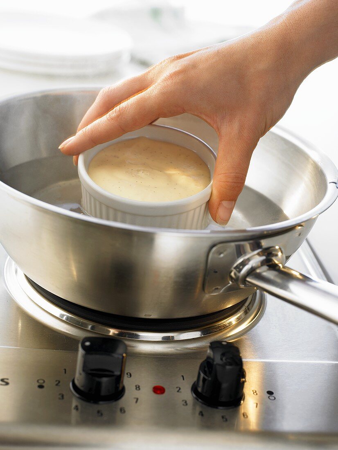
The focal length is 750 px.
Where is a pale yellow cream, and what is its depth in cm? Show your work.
Position in the image: (149, 170)
Opposite edges: (89, 166), (210, 175)
Size in the image = √((210 - 89)² + (175 - 166)²) = 121 px
Real size ≈ 8.7 cm
Distance = focal length · real size / size in the image = 750 · 8.7 / 121 = 53.9 cm
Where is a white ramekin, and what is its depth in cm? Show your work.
Position in the image: (149, 210)
Opposite edges: (82, 194), (211, 183)
Size in the image = √((211 - 82)² + (194 - 183)²) = 129 px
Real size ≈ 8.7 cm
Distance = focal length · real size / size in the image = 750 · 8.7 / 129 = 50.6 cm
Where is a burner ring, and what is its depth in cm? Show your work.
Position in the image: (123, 324)
Opposite edges: (17, 302), (249, 328)
Size in the image = √((249 - 17)² + (328 - 302)²) = 233 px
Real size ≈ 15.3 cm
Distance = focal length · real size / size in the image = 750 · 15.3 / 233 = 49.2 cm
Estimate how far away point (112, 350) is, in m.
0.417
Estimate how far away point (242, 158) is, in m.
0.493
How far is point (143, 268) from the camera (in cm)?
42.2
